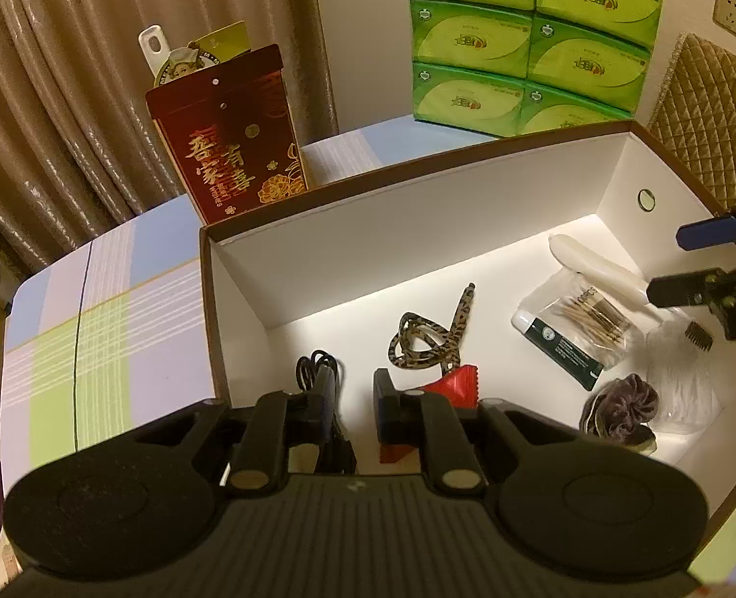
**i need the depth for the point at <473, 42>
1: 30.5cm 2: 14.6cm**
1

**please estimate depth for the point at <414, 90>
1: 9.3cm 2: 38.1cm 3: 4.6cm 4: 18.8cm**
2

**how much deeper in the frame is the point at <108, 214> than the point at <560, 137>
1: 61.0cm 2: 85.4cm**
2

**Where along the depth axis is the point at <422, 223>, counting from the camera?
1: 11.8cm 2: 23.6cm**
2

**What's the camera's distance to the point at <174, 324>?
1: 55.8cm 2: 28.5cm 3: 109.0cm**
2

